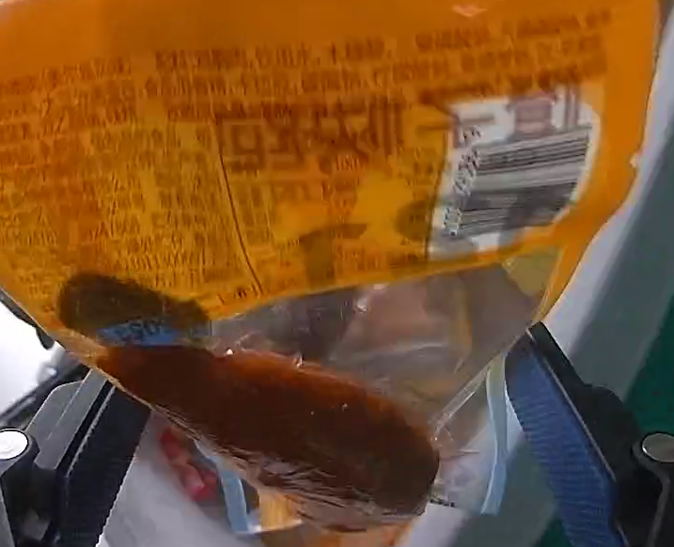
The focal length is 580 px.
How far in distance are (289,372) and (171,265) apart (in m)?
0.032

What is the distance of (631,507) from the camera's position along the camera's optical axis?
70 mm

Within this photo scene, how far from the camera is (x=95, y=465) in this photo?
84 millimetres

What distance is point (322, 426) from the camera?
101 mm

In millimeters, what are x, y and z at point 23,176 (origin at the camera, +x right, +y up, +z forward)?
(-36, 10, 59)

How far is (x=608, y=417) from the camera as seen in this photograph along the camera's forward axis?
8.4 centimetres

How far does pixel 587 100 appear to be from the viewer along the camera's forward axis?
0.061 m

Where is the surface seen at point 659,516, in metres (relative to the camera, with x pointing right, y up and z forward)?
(0.042, -0.034, 0.063)

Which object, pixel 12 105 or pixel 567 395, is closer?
pixel 12 105

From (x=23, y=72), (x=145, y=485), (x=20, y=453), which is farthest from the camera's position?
(x=145, y=485)

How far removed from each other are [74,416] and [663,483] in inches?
3.50

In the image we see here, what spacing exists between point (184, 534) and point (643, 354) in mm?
264

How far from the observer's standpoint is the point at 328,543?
0.265 meters

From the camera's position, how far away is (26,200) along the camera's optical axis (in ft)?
0.202

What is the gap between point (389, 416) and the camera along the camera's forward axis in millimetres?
106

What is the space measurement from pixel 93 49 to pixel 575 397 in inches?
3.36

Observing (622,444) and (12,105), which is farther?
(622,444)

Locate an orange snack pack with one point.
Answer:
(280,109)
